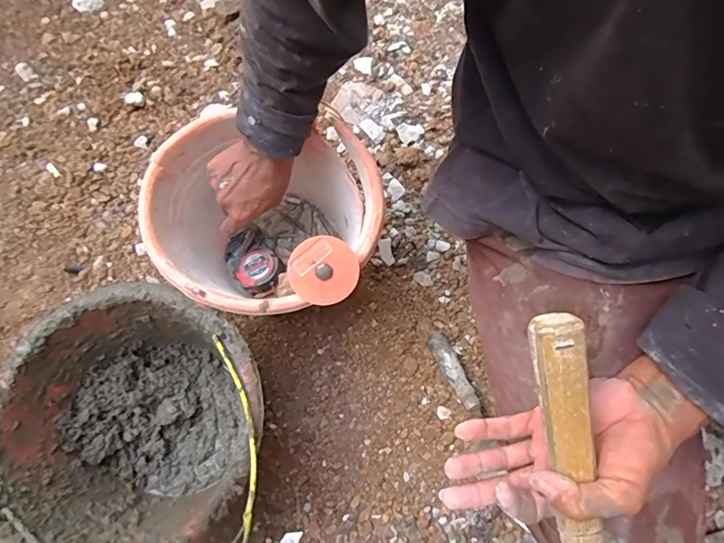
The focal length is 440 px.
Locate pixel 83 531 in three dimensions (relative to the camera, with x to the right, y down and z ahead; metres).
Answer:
(-0.284, 0.268, 0.482)

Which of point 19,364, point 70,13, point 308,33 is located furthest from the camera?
point 70,13

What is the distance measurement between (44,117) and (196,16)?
330 millimetres

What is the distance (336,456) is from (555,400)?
42.3 cm

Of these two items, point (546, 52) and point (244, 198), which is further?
point (244, 198)

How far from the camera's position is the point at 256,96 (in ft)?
1.647

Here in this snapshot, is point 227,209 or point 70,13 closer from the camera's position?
point 227,209

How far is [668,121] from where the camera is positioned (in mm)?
229

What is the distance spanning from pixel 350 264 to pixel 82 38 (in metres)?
0.753

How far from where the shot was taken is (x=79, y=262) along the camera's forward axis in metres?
0.736

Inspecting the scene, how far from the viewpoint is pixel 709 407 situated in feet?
1.000

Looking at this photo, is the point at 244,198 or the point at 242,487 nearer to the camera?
the point at 242,487

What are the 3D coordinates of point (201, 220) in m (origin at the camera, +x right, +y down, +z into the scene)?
(-0.226, -0.073, 0.653)

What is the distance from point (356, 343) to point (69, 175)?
553 mm

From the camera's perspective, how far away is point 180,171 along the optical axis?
598 millimetres

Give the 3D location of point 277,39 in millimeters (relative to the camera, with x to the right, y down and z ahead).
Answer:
(-80, -224, 433)

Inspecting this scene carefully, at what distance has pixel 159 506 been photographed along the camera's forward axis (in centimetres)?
56.4

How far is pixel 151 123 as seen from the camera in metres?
0.803

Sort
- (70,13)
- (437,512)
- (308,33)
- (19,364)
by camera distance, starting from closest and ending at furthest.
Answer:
(308,33) → (19,364) → (437,512) → (70,13)

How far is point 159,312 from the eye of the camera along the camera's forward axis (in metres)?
0.556

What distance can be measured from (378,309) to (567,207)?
38.9 cm

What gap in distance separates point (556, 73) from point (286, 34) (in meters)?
0.267

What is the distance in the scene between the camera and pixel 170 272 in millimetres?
520
